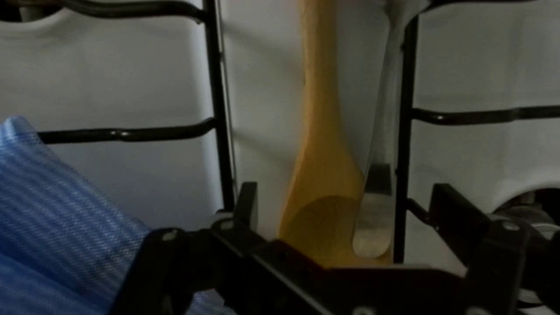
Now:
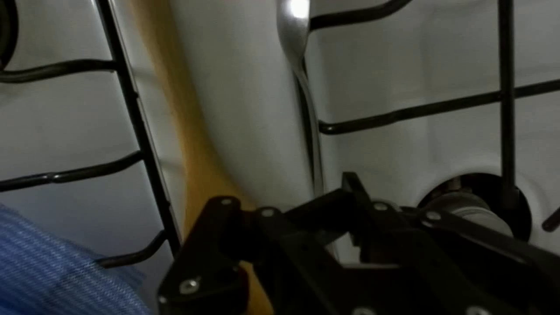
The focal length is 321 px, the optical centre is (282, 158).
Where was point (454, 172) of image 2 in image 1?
[534, 185]
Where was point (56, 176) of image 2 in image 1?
[123, 133]
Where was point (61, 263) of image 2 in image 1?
[115, 233]
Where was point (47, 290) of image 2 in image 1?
[95, 261]
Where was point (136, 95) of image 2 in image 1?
[220, 55]
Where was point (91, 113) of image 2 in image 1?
[156, 69]
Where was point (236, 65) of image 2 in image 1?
[338, 35]
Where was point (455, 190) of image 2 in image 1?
[526, 204]
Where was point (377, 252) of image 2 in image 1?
on the gripper
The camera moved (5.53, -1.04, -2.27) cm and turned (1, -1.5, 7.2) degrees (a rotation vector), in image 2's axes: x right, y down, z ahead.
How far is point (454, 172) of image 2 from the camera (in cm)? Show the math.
In image 1: (534, 185)
Lens distortion: small
Corrected for the turn = (534, 185) rotated by (-1, 1.5, -7.2) degrees = (550, 158)
Parallax in x = 550 - 454 = 96 px
Pixels from centre = 550 - 282 = 268 px
Depth = (focal length * move right - pixels from centre * move ahead) / parallax = (321 * 5.53 - 268 * (-2.27)) / 96 = (1775.13 - (-608.36)) / 96 = 2383.49 / 96 = 24.8 cm
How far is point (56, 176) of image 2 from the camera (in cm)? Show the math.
In image 1: (123, 133)
Lens distortion: small
Corrected for the turn = (123, 133) rotated by (-1, 1.5, -7.2) degrees = (132, 158)
Parallax in x = 132 - 56 = 76 px
Pixels from centre = 132 - 282 = -150 px
Depth = (focal length * move right - pixels from centre * move ahead) / parallax = (321 * 5.53 - (-150) * (-2.27)) / 76 = (1775.13 - 340.5) / 76 = 1434.63 / 76 = 18.9 cm
